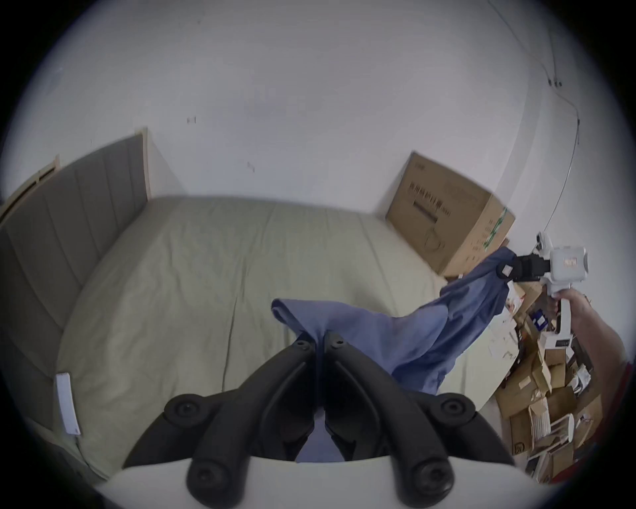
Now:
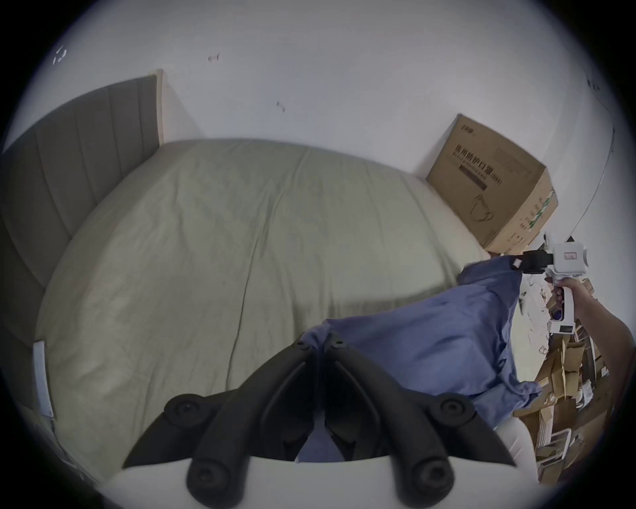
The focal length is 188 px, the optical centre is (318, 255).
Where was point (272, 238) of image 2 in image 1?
[248, 294]
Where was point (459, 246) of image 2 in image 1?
[410, 278]
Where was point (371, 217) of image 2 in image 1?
[326, 268]
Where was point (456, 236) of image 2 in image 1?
[408, 269]
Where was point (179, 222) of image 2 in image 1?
[177, 283]
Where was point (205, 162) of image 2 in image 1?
[190, 223]
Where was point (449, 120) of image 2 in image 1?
[403, 159]
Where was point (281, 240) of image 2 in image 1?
[254, 295]
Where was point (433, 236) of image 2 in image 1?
[382, 275]
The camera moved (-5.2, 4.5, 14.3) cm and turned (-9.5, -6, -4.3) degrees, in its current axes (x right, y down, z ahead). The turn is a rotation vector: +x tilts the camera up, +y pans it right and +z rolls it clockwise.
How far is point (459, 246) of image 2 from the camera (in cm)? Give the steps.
Same point in image 1: (410, 278)
Lens distortion: too large to triangulate
Depth by eye ≈ 56.4 cm
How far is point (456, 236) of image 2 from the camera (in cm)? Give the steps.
Same point in image 1: (408, 269)
Lens distortion: too large to triangulate
Depth by eye ≈ 61.4 cm
